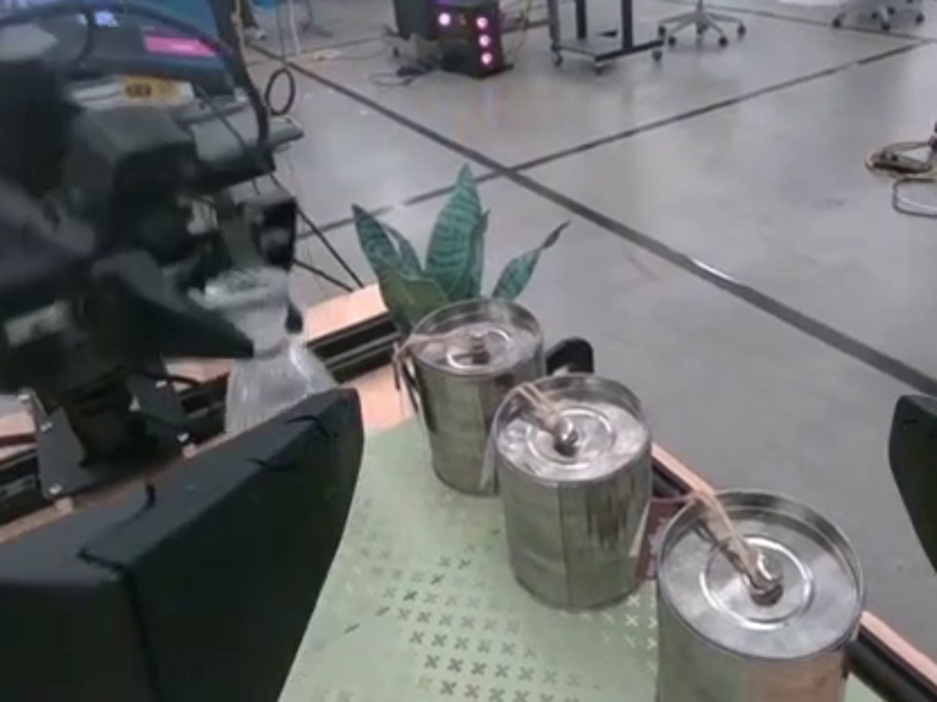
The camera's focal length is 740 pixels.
left/right + up/down from the gripper's centerline to the silver tin located at (752,646)
Give it in centimetres. No need to be exact.

6 right, 14 down

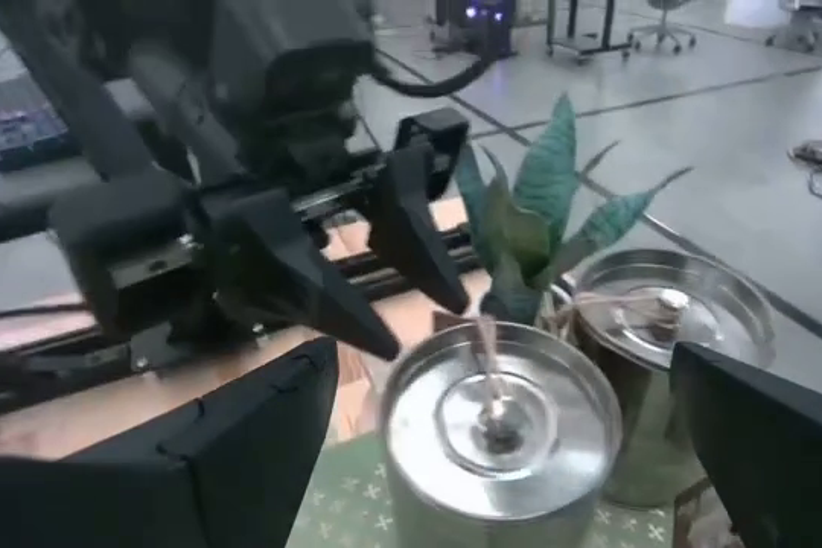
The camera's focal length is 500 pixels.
left/right + up/down from the gripper's centerline to the silver tin located at (481,495)
Give it in centimetres. No need to be exact.

0 left, 5 down

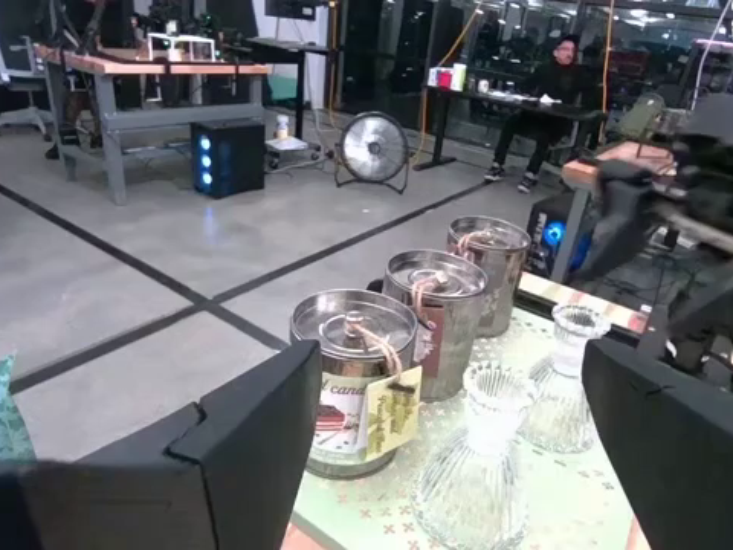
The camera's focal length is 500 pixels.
left/right + up/down from the gripper's centerline to the tag located at (388,413)
Give it in centimetres. No need to be exact.

2 left, 10 down

